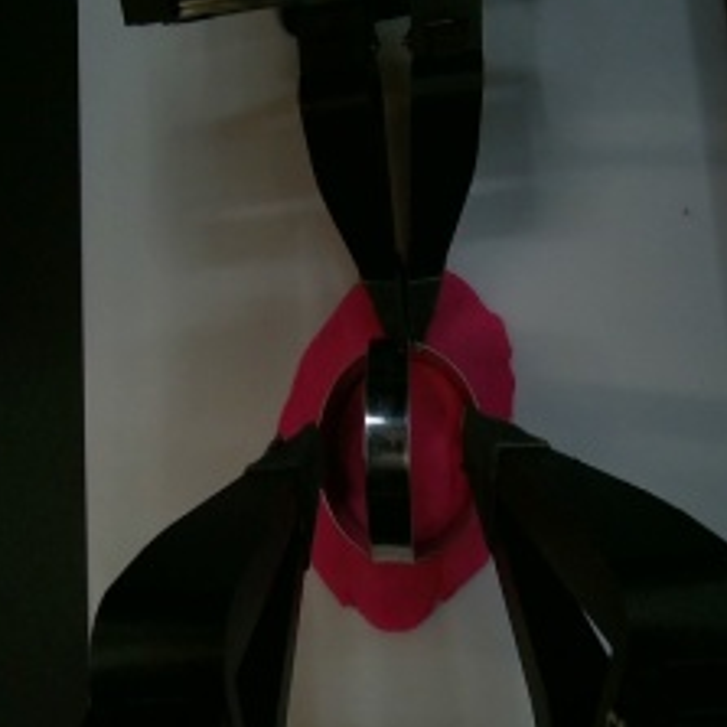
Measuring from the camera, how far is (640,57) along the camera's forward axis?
0.654 feet

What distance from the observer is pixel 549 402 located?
0.620 feet

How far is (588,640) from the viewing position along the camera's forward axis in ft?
0.34

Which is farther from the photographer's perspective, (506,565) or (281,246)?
(281,246)

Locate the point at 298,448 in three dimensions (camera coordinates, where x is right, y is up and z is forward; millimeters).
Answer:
(-16, -15, 124)

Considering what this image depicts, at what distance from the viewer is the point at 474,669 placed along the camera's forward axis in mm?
182

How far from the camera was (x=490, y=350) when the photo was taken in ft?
0.63

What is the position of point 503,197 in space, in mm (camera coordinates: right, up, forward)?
(55, 49, 201)

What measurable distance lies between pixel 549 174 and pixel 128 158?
0.18m

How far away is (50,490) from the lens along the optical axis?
217 millimetres

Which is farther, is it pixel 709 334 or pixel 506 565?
pixel 709 334

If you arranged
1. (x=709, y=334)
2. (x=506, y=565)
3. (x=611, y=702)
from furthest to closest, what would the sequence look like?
1. (x=709, y=334)
2. (x=506, y=565)
3. (x=611, y=702)

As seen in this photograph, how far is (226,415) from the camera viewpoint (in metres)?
0.21

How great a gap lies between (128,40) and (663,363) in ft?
0.82

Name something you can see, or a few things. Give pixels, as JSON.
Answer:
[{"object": "cutter", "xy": [379, 493]}]

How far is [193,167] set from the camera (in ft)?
0.73

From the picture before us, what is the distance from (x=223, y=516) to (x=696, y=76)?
0.688 ft

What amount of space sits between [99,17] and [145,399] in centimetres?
13.8
